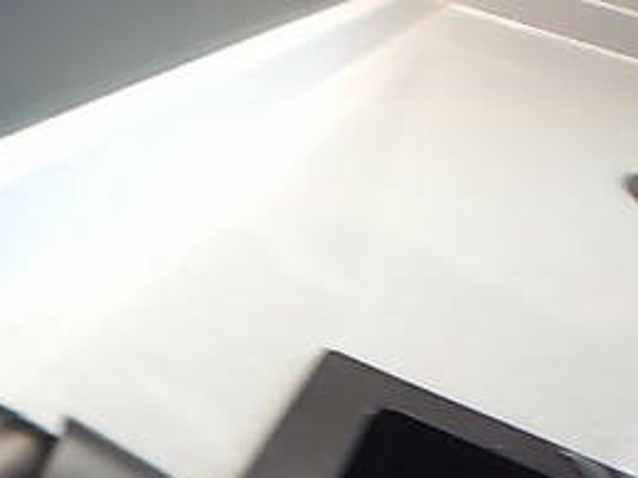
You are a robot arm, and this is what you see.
> Need to know the nearer one: the spot at pixel column 321, row 341 or the spot at pixel column 242, row 52.
(a) the spot at pixel column 321, row 341
(b) the spot at pixel column 242, row 52
(a)
> How do the spot at pixel column 525, row 205 and the spot at pixel column 565, row 321 compare, which is closer to the camera?
(a) the spot at pixel column 525, row 205
(b) the spot at pixel column 565, row 321
(b)
> How far is the spot at pixel column 538, row 166 from me, looking through this camera?
(a) 38.8 centimetres
(b) 77.3 centimetres
(c) 306.6 centimetres
(d) 153.9 centimetres
(b)
> So how far away from us is the spot at pixel column 424, row 48 in this picture?
(a) 105.6 centimetres
(b) 206.0 centimetres
(a)
> how far apart the spot at pixel column 321, row 341 and the spot at pixel column 525, row 205
(a) 99.7 centimetres
(b) 64.8 centimetres
(c) 27.4 centimetres
(d) 42.2 centimetres
(c)
> Guess how far the spot at pixel column 13, row 225 is from the lens.
(a) 19.0 centimetres
(b) 38.8 centimetres
(c) 4.5 centimetres
(d) 9.3 centimetres
(b)
> How far is the spot at pixel column 565, row 321 to the spot at pixel column 424, row 48?
(a) 56.7 centimetres
(b) 33.7 centimetres
(c) 160.5 centimetres
(d) 95.4 centimetres
(a)
> How far apart, point to point, are the spot at pixel column 13, row 225 and the spot at pixel column 538, row 166?
(a) 30.5 centimetres
(b) 46.2 centimetres
(c) 70.1 centimetres
(b)
